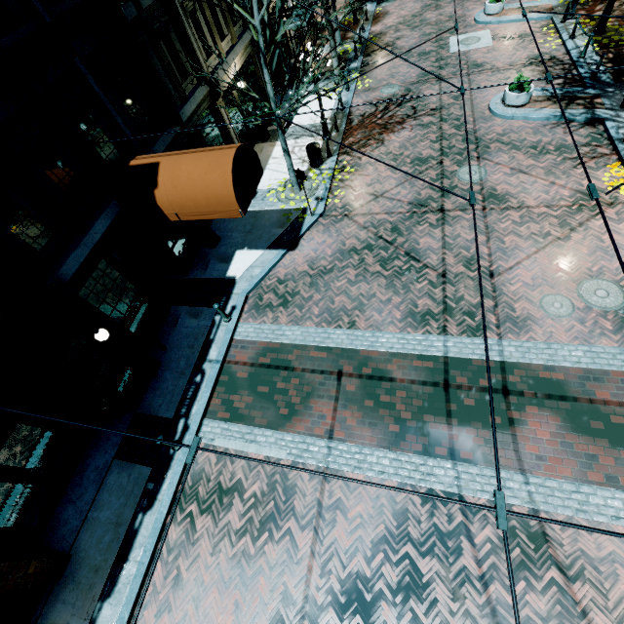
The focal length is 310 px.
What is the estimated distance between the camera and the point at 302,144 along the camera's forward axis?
49.5ft

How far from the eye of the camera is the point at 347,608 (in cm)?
600

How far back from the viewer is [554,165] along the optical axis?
35.9 feet

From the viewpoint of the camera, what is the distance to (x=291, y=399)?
335 inches

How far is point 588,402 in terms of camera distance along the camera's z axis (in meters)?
6.93

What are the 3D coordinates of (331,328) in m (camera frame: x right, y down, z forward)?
(0.57, 0.49, 9.43)

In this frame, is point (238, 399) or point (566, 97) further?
point (566, 97)

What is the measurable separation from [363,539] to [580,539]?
402 centimetres

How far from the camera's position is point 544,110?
12.4 meters

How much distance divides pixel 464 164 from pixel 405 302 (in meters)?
6.76

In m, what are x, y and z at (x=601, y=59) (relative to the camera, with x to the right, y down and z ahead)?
(11.34, -9.89, 12.24)

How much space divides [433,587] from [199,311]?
31.1 ft

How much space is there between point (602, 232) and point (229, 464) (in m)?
12.3

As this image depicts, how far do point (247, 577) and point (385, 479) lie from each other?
141 inches

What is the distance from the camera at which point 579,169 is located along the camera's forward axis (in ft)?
34.7

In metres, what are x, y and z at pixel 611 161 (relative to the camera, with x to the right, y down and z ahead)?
(10.04, -5.04, 10.45)

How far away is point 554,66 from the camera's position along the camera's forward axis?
14.1 metres

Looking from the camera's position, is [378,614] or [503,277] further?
[503,277]

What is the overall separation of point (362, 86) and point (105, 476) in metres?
20.8

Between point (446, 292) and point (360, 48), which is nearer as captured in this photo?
point (446, 292)

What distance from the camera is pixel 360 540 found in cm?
652

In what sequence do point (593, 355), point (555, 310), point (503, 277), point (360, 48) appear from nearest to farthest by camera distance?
point (593, 355), point (555, 310), point (503, 277), point (360, 48)

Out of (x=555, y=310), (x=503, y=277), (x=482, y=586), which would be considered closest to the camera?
(x=482, y=586)
